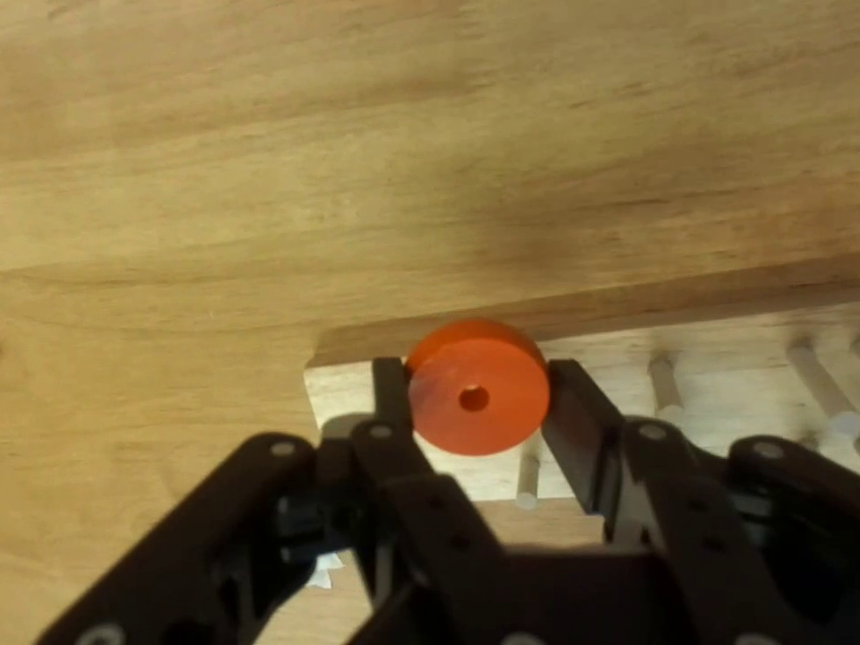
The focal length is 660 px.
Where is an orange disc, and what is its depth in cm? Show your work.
Location: (478, 383)
Endpoints: (466, 320), (490, 453)
Apparent size = √((490 − 466)² + (453 − 320)²) = 135 px
Actual size ≈ 3.5 cm
Depth = focal length × actual size / apparent size = 660 × 3.5 / 135 = 17.1 cm
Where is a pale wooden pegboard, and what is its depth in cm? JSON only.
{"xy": [749, 399], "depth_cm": 17.8}
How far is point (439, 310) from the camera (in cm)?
20.9
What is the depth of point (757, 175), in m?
0.169
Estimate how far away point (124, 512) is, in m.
0.288
